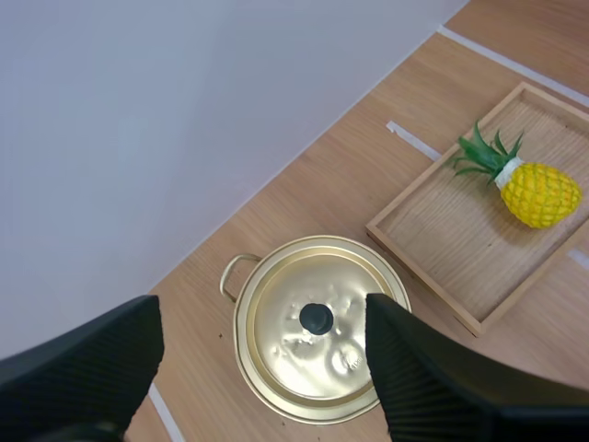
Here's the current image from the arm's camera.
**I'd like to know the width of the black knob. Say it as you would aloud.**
Thirty-one millimetres

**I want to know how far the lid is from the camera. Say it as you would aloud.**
Three hundred forty-one millimetres

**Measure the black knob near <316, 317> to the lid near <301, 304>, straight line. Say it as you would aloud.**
Thirty-five millimetres

